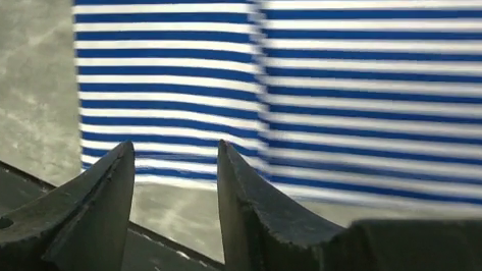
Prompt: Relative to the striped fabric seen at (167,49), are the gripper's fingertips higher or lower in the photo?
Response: In the photo, the gripper's fingertips appear lower than the striped fabric seen at (167,49).

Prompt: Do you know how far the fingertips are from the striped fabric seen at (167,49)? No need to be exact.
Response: Looks like 4 in.

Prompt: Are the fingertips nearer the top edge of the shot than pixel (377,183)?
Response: Yes.

